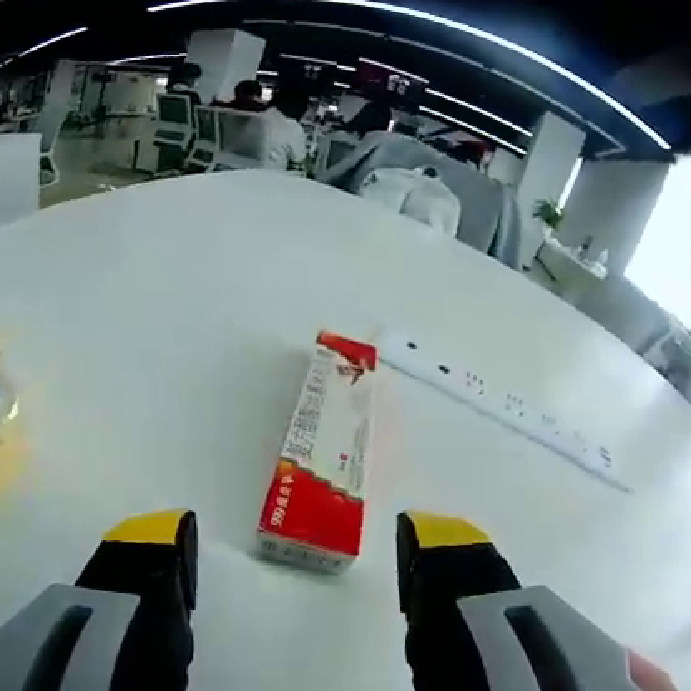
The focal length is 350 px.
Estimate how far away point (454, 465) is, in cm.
19.1
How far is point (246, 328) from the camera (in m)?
0.24
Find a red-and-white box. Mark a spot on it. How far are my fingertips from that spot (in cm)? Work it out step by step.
Where the fingertips would meet: pixel (326, 503), depth ≈ 12.8 cm
Red-and-white box: pixel (316, 495), depth ≈ 13.1 cm
Ahead = object depth − fingertip depth = 13.1 − 12.8 = 0.3 cm
Right of the fingertips ≈ -0.4 cm
Down from the fingertips ≈ -0.2 cm
Total distance = √(ahead² + right² + down²) = √(0.3² + (-0.4)² + (-0.2)²) = 0.5 cm
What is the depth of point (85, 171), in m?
2.98
